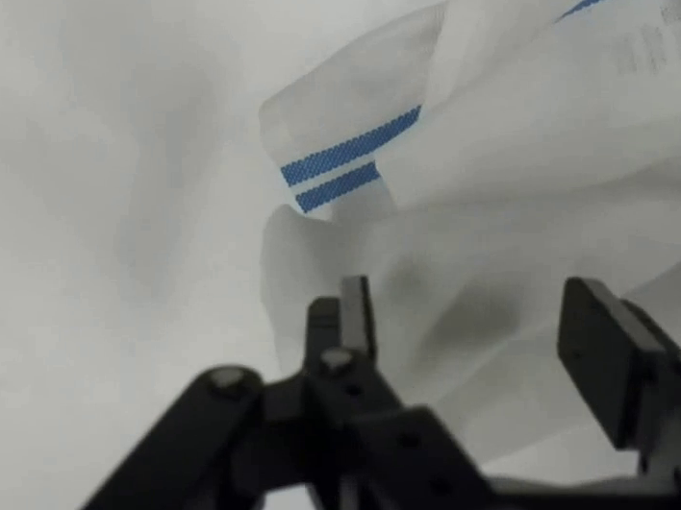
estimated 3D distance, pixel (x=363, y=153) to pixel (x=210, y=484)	21.4 cm
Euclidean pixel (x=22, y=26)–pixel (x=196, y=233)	12.9 cm
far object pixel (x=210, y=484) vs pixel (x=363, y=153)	pixel (x=363, y=153)
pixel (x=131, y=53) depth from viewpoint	33.1 cm
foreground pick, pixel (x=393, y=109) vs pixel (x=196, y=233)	pixel (x=393, y=109)
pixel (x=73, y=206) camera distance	35.4 cm
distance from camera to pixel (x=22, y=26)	33.7 cm
